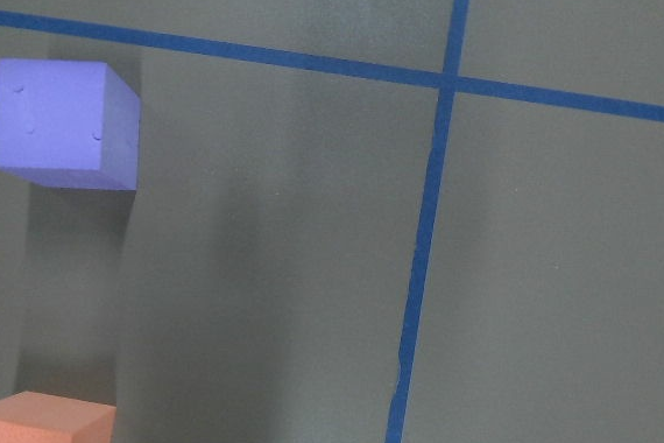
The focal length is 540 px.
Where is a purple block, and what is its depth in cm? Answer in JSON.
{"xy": [65, 117], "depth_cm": 29.4}
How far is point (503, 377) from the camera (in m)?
0.344
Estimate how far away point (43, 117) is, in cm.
29.4
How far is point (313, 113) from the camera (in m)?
0.351
